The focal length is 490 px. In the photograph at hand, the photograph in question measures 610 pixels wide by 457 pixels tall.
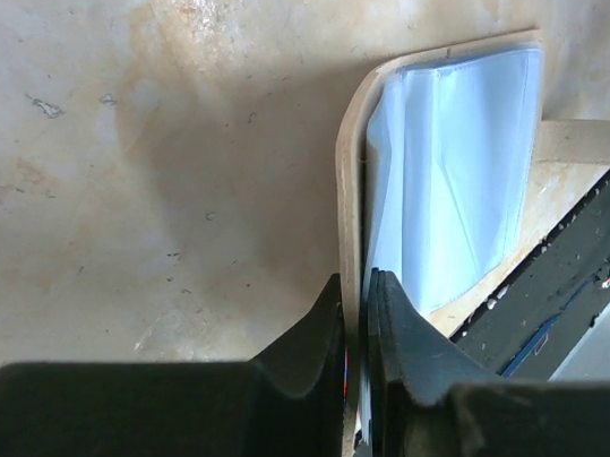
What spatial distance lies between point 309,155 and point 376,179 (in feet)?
0.07

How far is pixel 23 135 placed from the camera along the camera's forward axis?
4.20 inches

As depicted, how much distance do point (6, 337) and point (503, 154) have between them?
17.1 centimetres

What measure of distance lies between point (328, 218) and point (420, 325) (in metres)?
0.07

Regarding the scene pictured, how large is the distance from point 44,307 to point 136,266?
0.02 m

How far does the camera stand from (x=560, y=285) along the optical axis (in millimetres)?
281

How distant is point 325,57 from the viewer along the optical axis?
0.14 metres

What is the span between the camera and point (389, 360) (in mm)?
87

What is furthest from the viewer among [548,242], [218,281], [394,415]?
[548,242]

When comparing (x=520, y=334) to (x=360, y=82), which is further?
(x=520, y=334)

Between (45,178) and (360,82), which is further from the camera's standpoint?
(360,82)

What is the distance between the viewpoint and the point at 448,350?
88 mm

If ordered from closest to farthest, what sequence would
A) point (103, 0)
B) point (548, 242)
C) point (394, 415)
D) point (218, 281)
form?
point (394, 415) → point (103, 0) → point (218, 281) → point (548, 242)

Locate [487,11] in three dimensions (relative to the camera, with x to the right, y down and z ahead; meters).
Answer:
(0.065, -0.078, 0.167)

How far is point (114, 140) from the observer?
0.383ft

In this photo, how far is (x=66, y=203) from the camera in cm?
11.6

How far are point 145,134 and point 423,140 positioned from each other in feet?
0.29

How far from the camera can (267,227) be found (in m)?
0.15

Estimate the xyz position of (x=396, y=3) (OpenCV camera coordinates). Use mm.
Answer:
(28, -68, 145)

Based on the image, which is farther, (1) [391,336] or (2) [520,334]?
(2) [520,334]

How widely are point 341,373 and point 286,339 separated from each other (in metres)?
0.02

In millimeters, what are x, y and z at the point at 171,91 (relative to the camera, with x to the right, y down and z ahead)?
(-31, -33, 119)

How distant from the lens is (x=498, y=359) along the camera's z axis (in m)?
0.27
